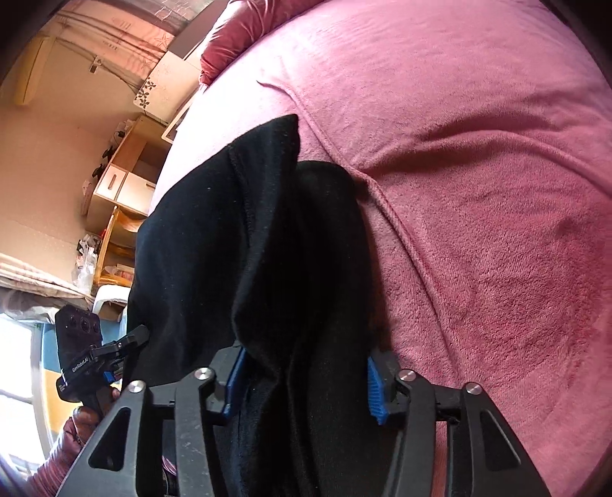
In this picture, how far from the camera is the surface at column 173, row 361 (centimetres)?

16.2 cm

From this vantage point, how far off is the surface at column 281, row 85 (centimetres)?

23.4 cm

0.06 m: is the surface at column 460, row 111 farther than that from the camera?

Yes

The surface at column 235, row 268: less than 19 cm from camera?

Yes

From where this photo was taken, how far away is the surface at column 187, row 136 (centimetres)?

52.0 cm

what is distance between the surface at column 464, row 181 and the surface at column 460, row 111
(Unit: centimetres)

5.4 cm

